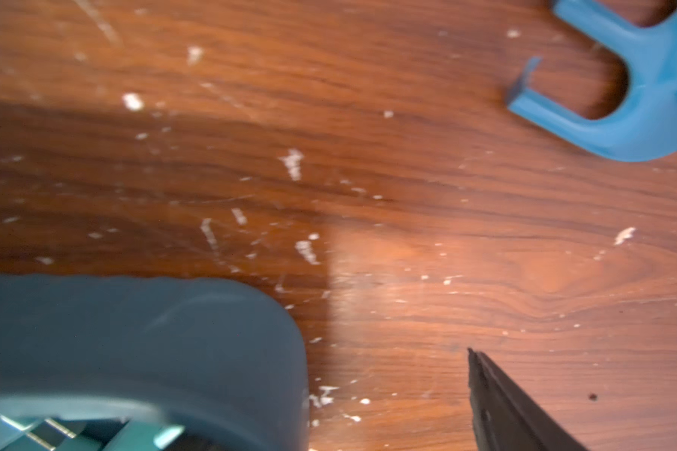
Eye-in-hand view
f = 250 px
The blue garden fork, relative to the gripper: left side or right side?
The blue garden fork? right.
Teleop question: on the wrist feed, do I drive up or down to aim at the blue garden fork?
That's a move up.
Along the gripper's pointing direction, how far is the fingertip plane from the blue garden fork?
The blue garden fork is 4.8 cm ahead.
